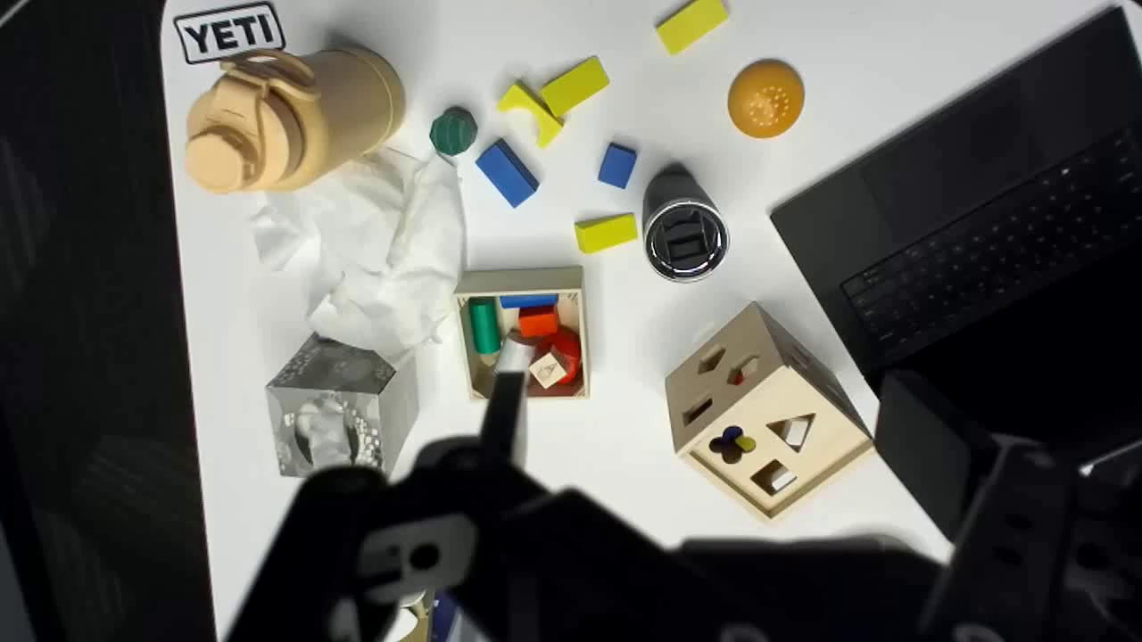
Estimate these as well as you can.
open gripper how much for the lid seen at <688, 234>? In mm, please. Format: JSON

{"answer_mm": 68}

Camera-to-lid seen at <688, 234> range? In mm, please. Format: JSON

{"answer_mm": 554}

